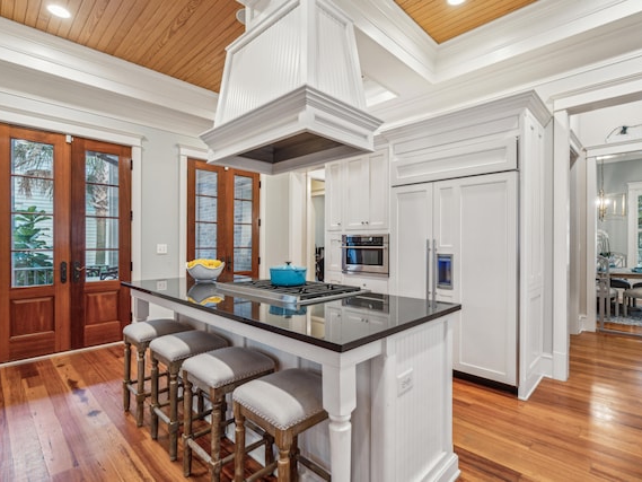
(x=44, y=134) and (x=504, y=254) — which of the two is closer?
(x=504, y=254)

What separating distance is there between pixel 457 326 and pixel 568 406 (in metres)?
0.93

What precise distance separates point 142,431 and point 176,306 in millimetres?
897

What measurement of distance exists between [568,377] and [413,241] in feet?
5.95

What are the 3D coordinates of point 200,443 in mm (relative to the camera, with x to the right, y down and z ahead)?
(-733, 1232, 2162)

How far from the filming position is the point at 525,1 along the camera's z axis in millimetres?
2686

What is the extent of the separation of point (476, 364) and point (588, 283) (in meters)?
2.99

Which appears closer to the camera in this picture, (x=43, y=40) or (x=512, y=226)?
(x=512, y=226)

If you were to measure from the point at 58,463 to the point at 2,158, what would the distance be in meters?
2.97

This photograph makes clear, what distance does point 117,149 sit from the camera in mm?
4160

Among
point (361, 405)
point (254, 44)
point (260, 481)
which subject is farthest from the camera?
point (254, 44)

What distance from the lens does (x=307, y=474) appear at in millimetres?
1697

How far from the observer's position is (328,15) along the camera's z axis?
204cm

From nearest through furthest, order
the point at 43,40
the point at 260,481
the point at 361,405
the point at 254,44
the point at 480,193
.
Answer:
the point at 361,405, the point at 260,481, the point at 254,44, the point at 480,193, the point at 43,40

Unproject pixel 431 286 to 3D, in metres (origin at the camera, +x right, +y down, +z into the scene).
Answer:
(0.99, 0.40, 3.10)

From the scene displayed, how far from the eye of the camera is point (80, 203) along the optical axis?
12.8 feet

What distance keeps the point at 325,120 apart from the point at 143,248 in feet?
11.0

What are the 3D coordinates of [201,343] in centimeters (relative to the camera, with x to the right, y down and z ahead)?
(-73, 63, 217)

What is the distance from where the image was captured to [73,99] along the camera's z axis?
3.86 m

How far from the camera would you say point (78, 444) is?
2166 millimetres

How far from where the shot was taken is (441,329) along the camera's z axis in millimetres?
1738

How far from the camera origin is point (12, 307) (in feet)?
11.6

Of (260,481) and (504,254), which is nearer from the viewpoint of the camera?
(260,481)
